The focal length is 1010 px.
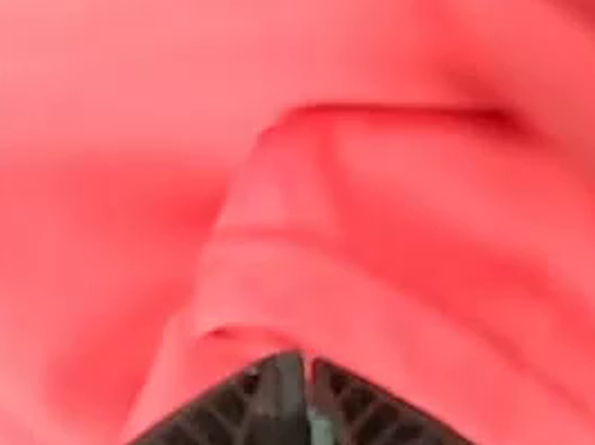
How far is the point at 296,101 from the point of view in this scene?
0.576 ft

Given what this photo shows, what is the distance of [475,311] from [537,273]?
15 mm

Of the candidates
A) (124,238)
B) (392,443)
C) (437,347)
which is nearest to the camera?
(392,443)

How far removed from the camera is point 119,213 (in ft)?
0.61

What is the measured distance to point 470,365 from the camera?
16.8cm

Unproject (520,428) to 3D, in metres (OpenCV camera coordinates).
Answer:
(0.039, 0.036, 0.175)

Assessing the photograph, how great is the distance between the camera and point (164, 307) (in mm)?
186

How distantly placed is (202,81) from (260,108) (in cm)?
1.2

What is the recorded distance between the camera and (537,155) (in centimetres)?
17.2

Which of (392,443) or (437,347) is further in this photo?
(437,347)

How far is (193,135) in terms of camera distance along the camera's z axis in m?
0.18

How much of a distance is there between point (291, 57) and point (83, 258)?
0.175ft

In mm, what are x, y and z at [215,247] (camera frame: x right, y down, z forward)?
(-13, 4, 166)

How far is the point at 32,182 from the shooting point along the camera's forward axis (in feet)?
0.59

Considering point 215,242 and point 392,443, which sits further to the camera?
point 215,242

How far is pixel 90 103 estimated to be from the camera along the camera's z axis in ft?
0.56

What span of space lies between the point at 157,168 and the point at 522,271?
0.222ft

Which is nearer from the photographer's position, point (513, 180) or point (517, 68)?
point (517, 68)

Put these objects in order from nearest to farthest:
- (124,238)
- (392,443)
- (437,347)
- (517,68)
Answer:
(392,443), (517,68), (437,347), (124,238)

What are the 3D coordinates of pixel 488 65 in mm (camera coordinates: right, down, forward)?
(28, -23, 148)

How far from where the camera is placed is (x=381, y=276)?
0.16 m

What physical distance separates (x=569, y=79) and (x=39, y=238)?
0.315 ft
